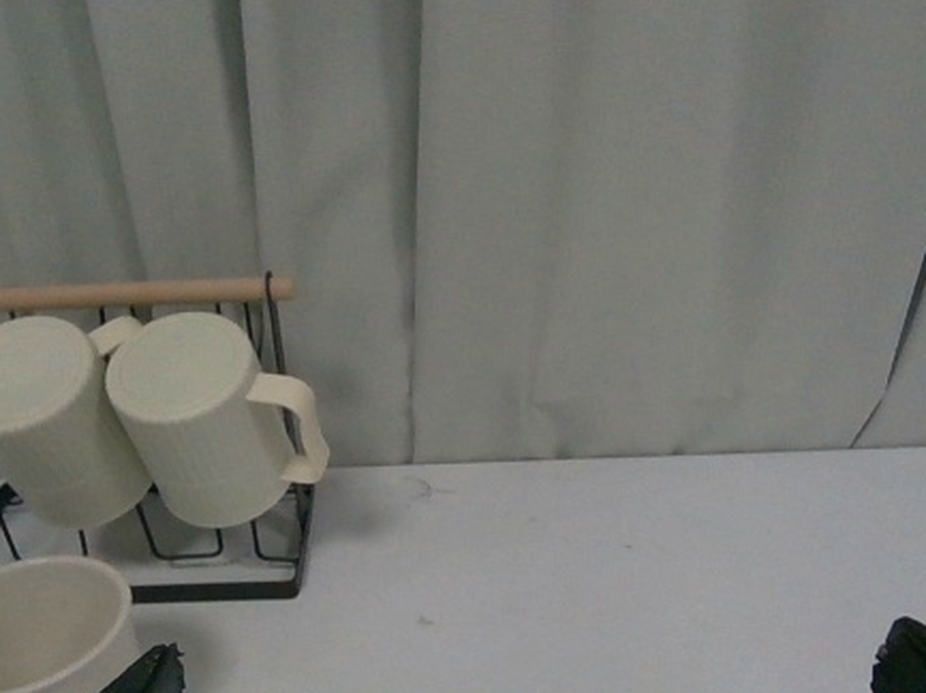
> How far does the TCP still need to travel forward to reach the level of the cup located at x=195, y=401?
11.7 inches
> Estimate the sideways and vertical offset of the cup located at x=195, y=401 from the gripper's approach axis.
Left: 4.8 inches, down: 4.5 inches
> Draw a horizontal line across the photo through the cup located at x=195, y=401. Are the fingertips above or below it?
Below
